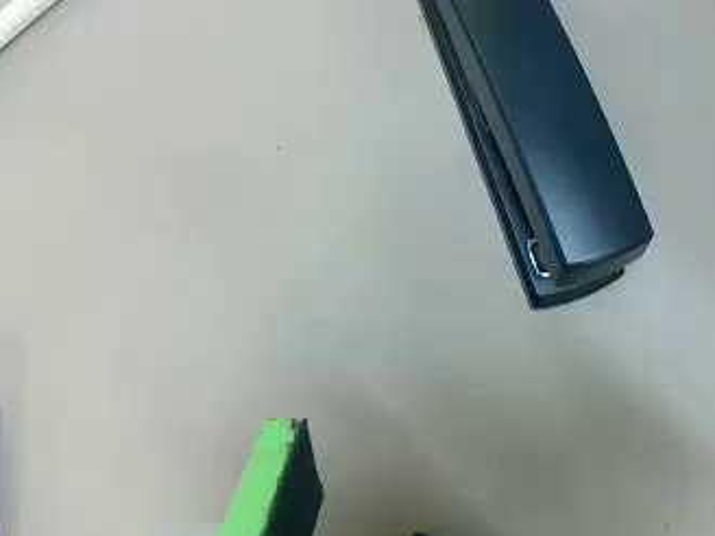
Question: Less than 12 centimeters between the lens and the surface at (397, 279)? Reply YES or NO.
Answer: NO.

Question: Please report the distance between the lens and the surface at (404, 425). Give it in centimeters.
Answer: 25.1

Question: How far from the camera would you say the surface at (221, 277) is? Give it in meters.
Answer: 0.256

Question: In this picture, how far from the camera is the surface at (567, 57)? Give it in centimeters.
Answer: 21.2

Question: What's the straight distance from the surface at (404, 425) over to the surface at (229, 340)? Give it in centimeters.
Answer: 6.3

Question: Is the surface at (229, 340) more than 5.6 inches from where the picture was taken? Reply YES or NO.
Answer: YES.

